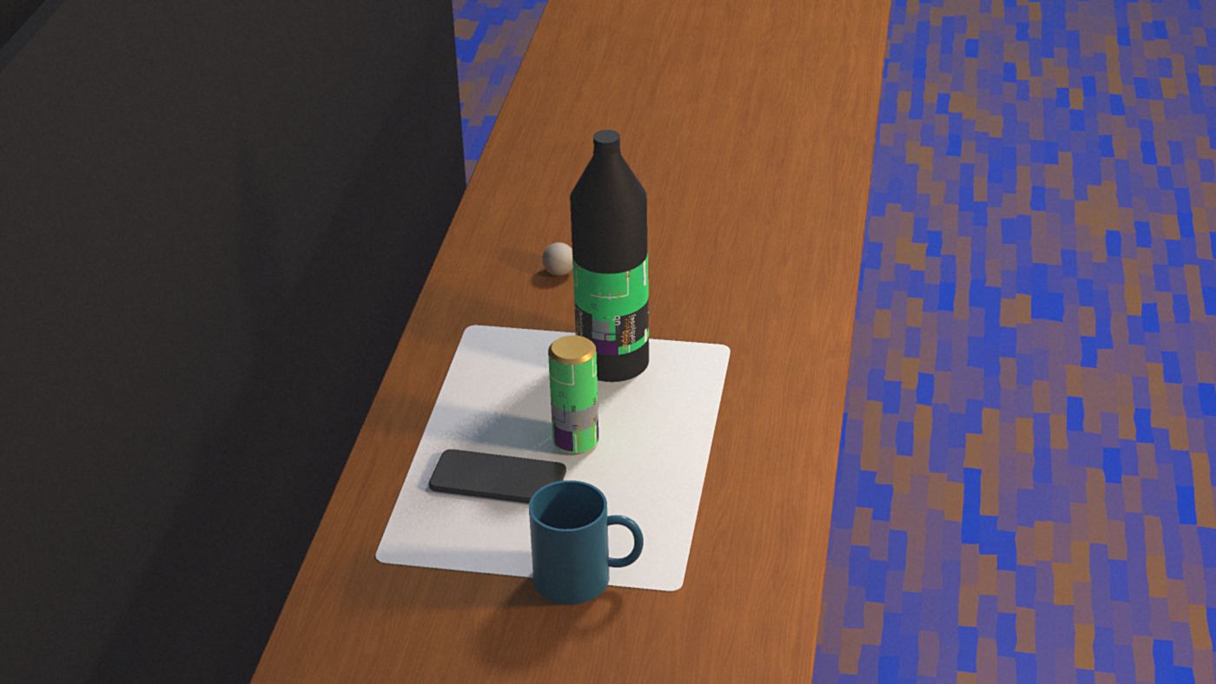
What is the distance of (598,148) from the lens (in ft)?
7.173

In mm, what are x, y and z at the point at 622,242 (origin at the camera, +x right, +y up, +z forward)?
(16, 113, 2223)

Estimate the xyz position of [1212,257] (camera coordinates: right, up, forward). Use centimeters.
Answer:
(120.6, 16.9, 390.7)

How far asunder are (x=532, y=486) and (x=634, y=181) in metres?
0.363

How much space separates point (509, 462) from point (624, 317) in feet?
0.737

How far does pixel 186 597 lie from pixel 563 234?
0.680m

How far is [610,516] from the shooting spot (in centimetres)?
200.3

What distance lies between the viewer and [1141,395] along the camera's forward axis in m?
3.546

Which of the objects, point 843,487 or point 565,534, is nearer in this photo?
point 565,534

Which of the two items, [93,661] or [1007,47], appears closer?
[93,661]

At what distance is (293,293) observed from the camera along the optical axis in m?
2.703

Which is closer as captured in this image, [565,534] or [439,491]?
[565,534]

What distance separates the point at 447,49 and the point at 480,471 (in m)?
1.442

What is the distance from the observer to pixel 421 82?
3.303 m

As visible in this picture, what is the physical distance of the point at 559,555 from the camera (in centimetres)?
198.7

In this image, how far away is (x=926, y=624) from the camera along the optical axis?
307.9 centimetres

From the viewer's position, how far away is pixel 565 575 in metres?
2.001
